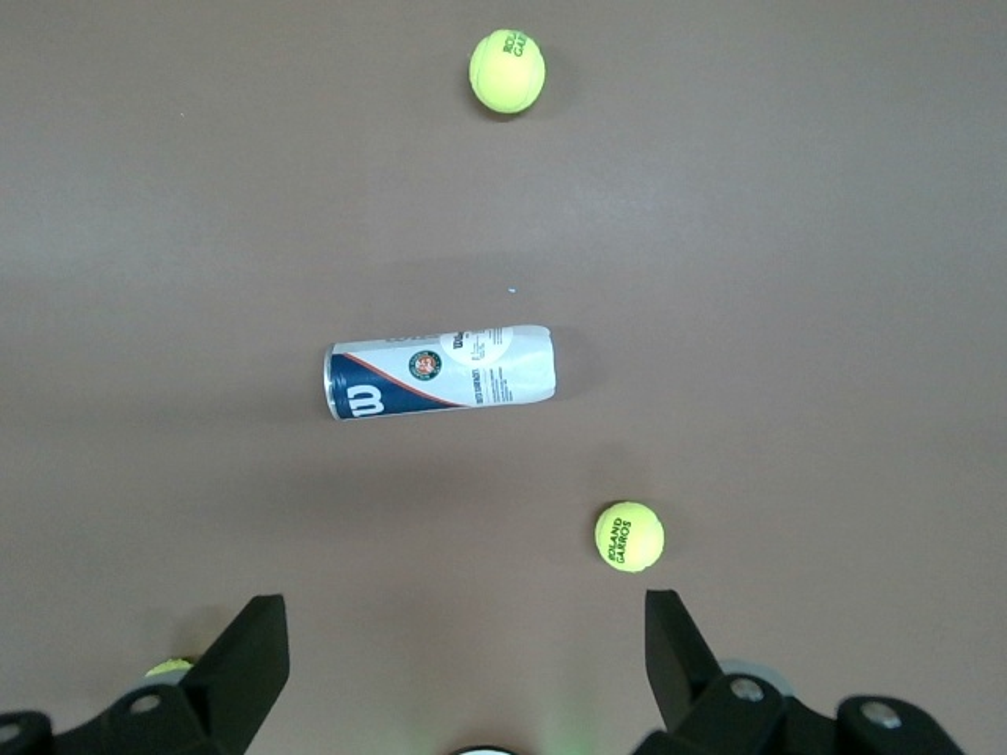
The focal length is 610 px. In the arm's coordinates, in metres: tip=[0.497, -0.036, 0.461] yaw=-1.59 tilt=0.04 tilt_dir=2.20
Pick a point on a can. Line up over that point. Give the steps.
Can: at (497, 365)
Spot straight below the gripper: (505, 383)
Offset right in the picture ≈ -0.006 m
Offset up in the picture ≈ 0.017 m
Picture right, in the arm's axes = (cos(yaw), sin(yaw)) = (cos(-1.59), sin(-1.59)) = (-0.019, -1.000)
Picture up, in the arm's axes = (-sin(yaw), cos(yaw)) = (1.000, -0.019)
Move = offset right × picture right + offset up × picture up = -0.006 × (-0.019, -1.000) + 0.017 × (1.000, -0.019) = (0.017, 0.006) m
Goal = tip + move = (0.497, -0.036) + (0.017, 0.006) = (0.514, -0.030) m
Distance to move = √(0.017² + 0.006²) = 0.018 m
Already lined up (within 0.02 m)? 0.018 < 0.02, so yes
